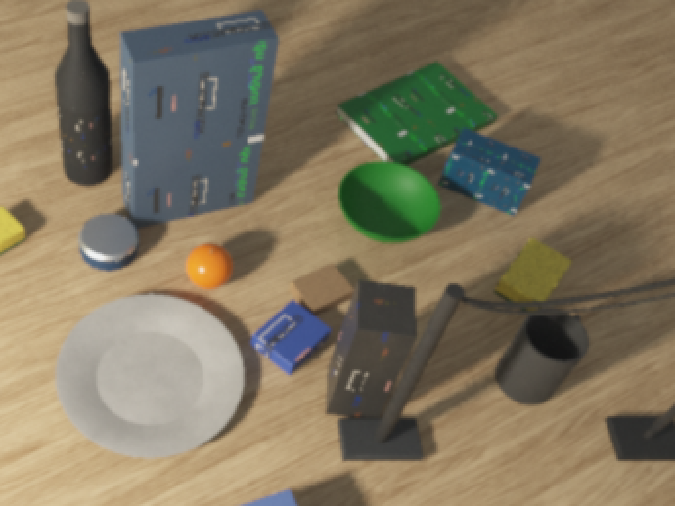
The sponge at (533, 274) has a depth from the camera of 1.35 metres.
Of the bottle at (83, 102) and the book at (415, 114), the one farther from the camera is the book.
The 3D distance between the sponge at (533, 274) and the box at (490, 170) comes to 0.18 metres.
